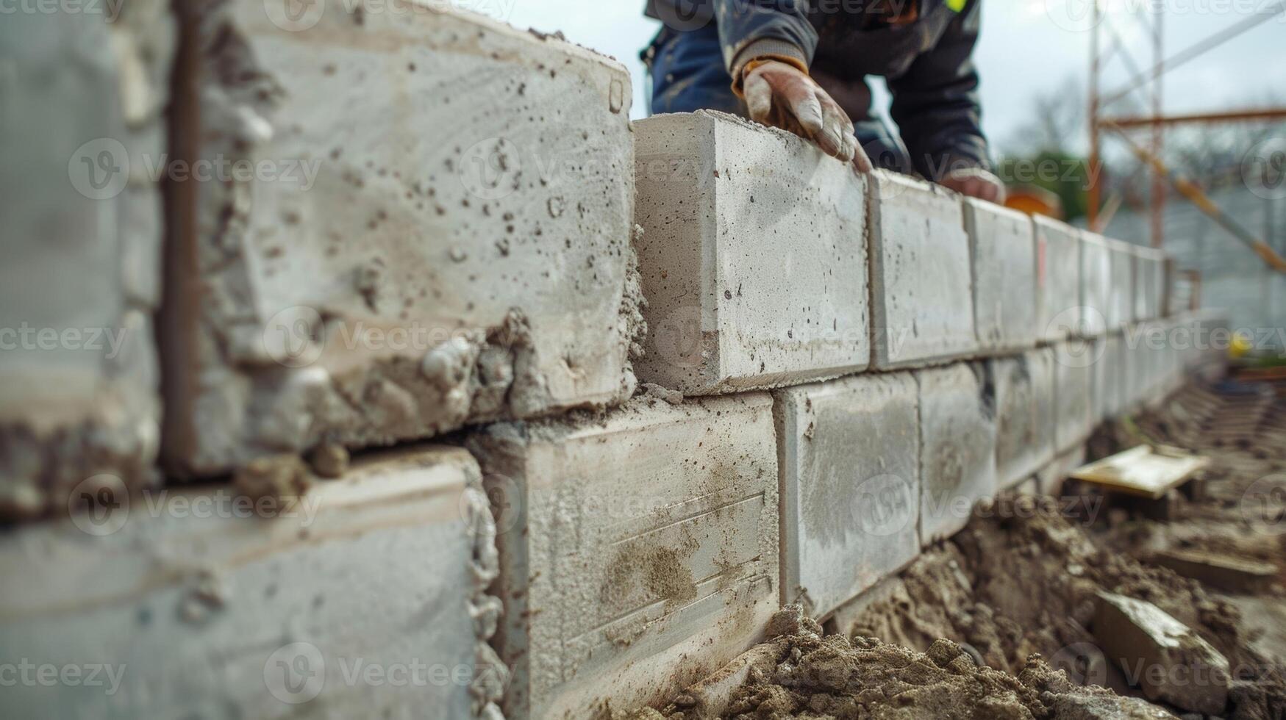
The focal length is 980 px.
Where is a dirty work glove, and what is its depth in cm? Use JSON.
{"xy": [800, 108], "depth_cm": 87.5}
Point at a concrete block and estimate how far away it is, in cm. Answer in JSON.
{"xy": [748, 257], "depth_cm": 77.7}
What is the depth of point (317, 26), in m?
0.501
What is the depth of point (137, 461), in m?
0.457
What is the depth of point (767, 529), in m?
0.823
